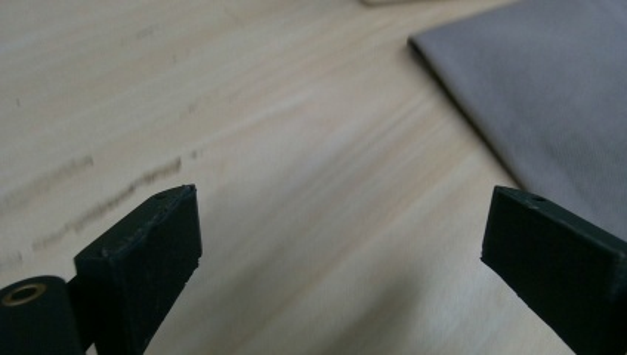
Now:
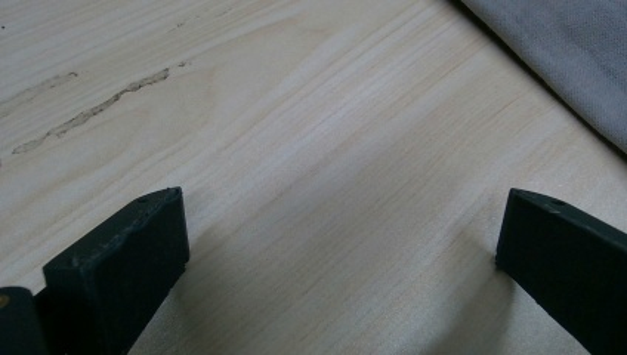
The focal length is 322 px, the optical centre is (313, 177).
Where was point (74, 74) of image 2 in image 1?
[89, 159]
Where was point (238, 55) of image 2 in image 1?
[248, 146]
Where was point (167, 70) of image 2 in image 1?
[180, 159]
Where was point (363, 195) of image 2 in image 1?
[360, 302]
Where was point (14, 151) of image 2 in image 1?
[33, 245]
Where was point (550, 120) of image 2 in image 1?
hidden
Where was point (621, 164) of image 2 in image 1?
hidden
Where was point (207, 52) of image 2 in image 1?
[218, 141]
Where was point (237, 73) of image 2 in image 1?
[247, 166]
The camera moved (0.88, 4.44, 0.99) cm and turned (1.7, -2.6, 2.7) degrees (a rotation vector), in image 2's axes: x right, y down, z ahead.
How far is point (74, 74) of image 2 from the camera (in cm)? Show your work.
Match in image 1: (89, 159)
Lens distortion: small
Without the rotation = (89, 159) rotated by (-1.7, 2.6, -2.7) degrees = (110, 179)
Disparity in y = 179 - 74 = 105 px
Pixels from centre = 179 - 177 = 2 px
Depth = (focal length × move down - pixels from centre × move ahead) / disparity = (322 × 4.44 - 2 × 0.99) / 105 = (1429.68 - 1.98) / 105 = 1427.7 / 105 = 13.6 cm
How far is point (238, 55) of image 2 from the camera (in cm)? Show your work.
Match in image 1: (248, 146)
Lens distortion: small
Without the rotation = (248, 146) rotated by (-1.7, 2.6, -2.7) degrees = (262, 159)
Disparity in y = 159 - 55 = 104 px
Pixels from centre = 159 - 177 = -18 px
Depth = (focal length × move down - pixels from centre × move ahead) / disparity = (322 × 4.44 - (-18) × 0.99) / 104 = (1429.68 - (-17.82)) / 104 = 1447.5 / 104 = 13.9 cm
